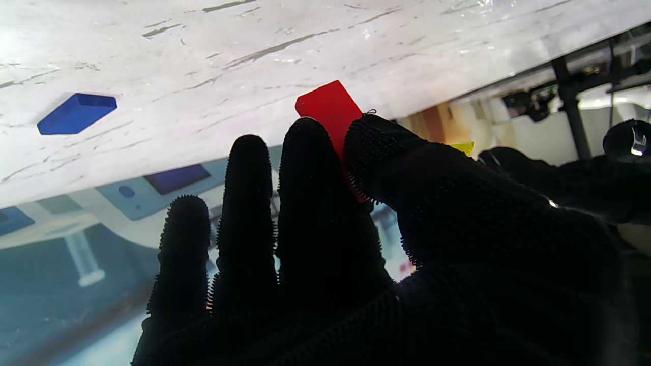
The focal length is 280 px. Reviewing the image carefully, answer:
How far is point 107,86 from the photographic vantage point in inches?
4.98

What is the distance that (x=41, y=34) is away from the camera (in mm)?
85

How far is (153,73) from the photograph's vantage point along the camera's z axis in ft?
0.419

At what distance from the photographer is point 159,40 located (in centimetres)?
10.6

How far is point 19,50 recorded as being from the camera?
0.290ft

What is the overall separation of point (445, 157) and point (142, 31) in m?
0.110

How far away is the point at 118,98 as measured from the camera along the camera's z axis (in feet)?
0.465

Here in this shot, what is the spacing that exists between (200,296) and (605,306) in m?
0.118

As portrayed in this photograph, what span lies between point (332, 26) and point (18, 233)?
1.931ft

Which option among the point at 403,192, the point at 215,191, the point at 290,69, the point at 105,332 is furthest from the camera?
the point at 215,191

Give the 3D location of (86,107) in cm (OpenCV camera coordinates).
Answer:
(-11.0, -3.6, 13.2)

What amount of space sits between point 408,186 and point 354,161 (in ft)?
0.074

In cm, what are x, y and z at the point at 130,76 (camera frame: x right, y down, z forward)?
(-8.3, -4.8, 12.4)

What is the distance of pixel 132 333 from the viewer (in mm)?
495

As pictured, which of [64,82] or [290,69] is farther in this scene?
[290,69]

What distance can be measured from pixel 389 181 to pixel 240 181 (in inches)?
2.36

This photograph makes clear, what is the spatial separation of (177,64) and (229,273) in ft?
0.314

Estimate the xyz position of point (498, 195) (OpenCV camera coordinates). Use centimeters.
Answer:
(3.6, 0.3, 5.5)

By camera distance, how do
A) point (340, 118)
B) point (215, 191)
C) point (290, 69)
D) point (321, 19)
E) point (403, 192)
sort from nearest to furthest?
point (403, 192) → point (340, 118) → point (321, 19) → point (290, 69) → point (215, 191)

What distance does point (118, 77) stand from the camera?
0.122 meters

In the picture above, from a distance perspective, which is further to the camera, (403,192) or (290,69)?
(290,69)

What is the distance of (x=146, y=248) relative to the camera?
0.537m

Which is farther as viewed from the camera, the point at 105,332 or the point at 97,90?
the point at 105,332
